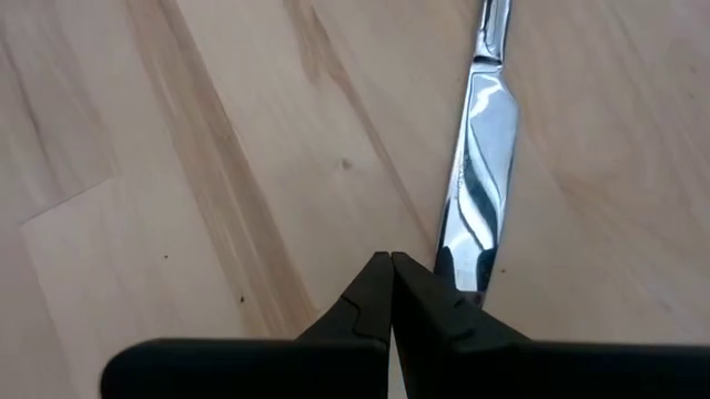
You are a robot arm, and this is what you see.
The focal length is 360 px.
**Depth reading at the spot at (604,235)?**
0.116 meters

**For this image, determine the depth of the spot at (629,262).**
0.115 meters

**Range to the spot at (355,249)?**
0.124 meters

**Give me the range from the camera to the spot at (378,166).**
0.125 meters

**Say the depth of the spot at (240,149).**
0.132 meters

